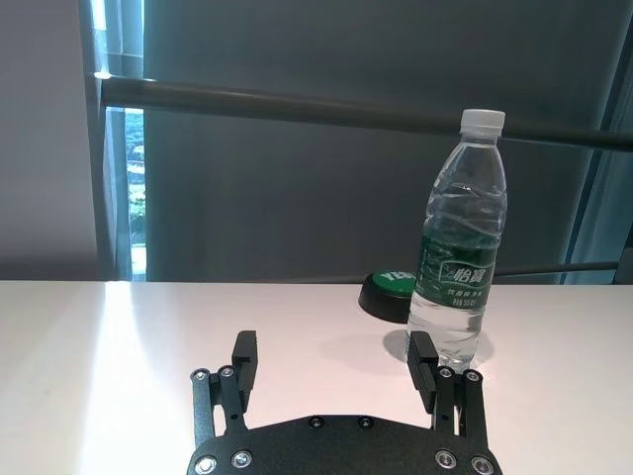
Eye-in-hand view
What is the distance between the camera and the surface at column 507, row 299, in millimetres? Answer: around 514 millimetres
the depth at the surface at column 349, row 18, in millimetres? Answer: around 897 millimetres
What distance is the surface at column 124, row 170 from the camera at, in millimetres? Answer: around 849 millimetres
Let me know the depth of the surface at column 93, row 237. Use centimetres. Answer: around 50.0 centimetres
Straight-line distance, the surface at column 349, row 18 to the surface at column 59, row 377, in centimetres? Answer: around 90.7 centimetres
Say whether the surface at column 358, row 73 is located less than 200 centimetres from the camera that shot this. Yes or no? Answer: yes
